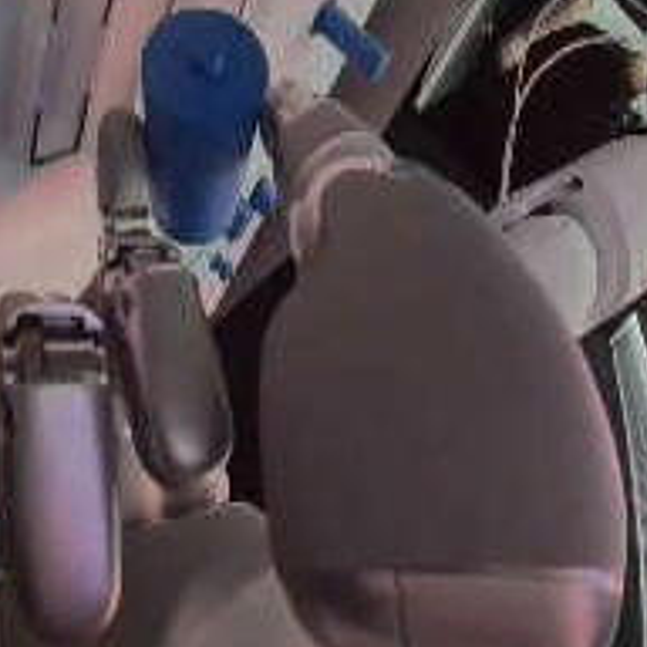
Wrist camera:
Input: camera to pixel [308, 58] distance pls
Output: About 25.6 centimeters.
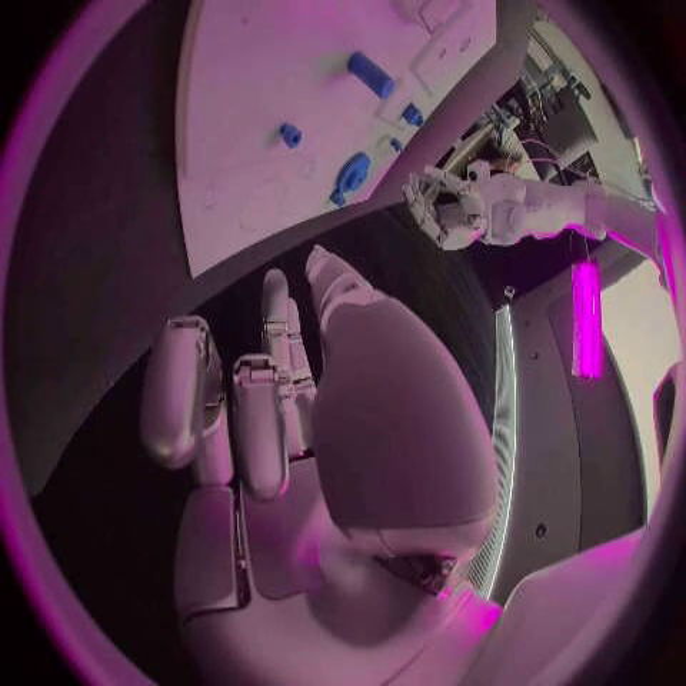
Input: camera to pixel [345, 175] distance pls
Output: About 23.6 centimeters.
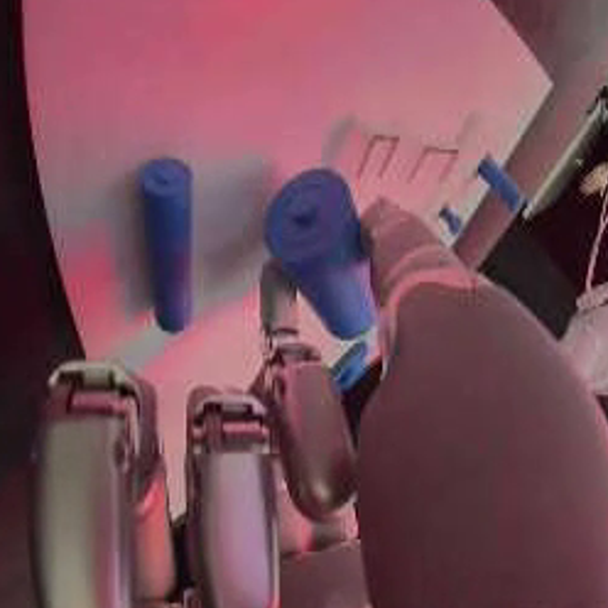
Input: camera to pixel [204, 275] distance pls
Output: About 13.2 centimeters.
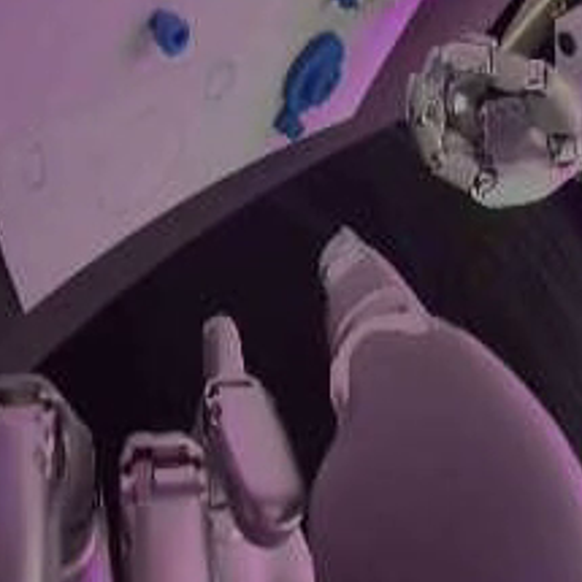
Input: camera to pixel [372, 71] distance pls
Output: About 39.6 centimeters.
